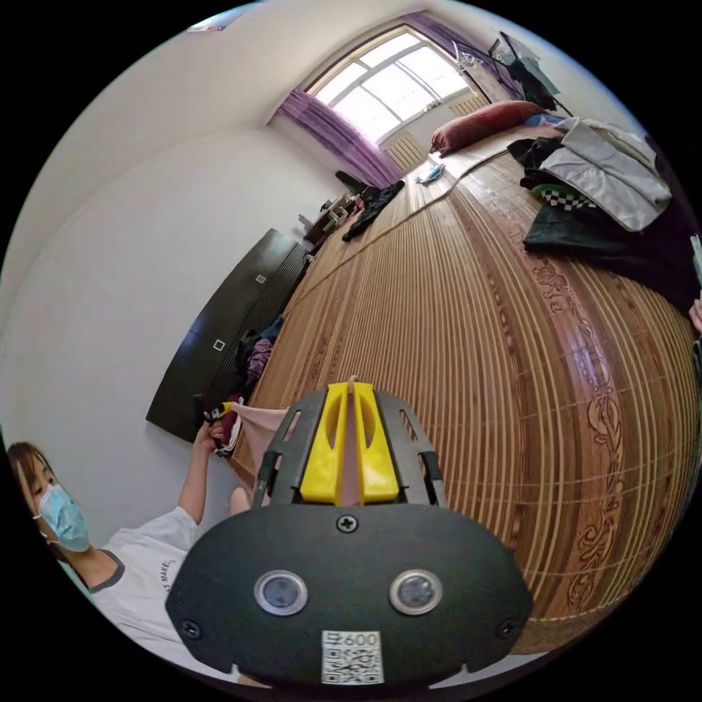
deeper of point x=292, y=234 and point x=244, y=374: point x=292, y=234
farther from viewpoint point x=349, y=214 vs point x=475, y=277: point x=349, y=214
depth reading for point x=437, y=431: 0.30m
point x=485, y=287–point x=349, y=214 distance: 2.65m
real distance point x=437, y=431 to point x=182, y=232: 2.73m
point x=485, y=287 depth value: 0.34m
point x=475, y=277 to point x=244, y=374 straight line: 1.47m
